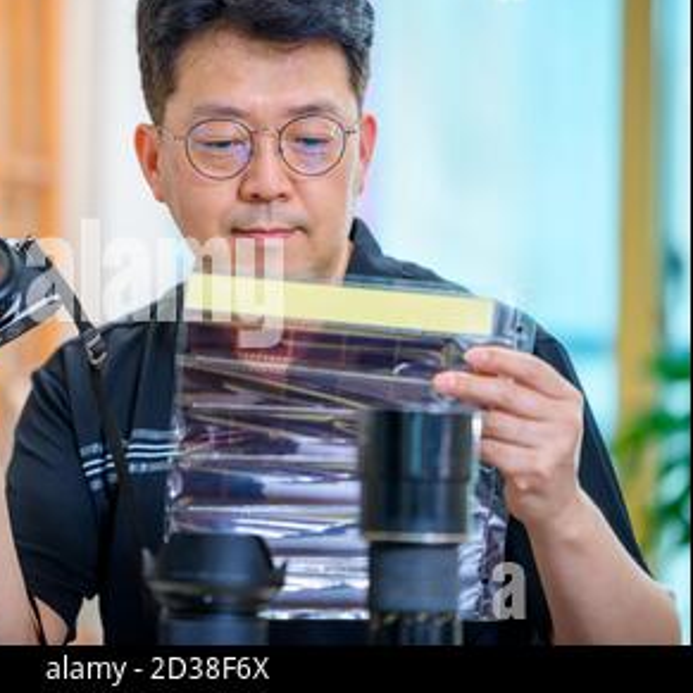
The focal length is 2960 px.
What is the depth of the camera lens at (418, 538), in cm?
157.3
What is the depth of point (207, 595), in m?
1.603
